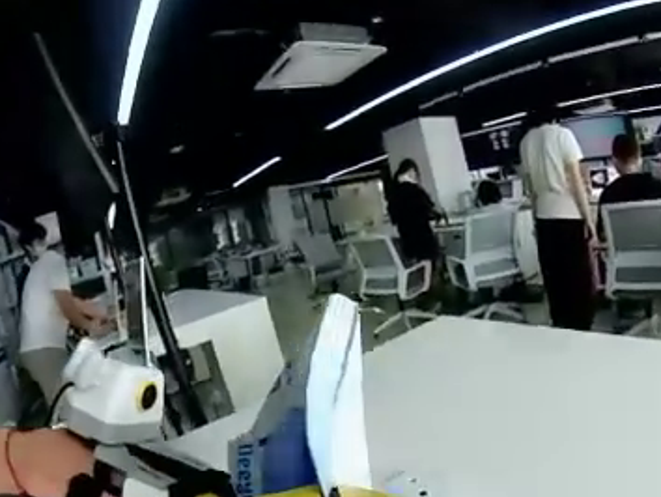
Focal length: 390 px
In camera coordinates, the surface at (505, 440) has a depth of 19 inches.
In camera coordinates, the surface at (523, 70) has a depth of 185 inches.
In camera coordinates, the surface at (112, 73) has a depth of 106 inches.
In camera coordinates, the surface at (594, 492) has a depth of 13 inches.
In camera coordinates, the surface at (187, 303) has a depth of 116 inches.
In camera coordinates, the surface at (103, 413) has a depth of 9 inches.
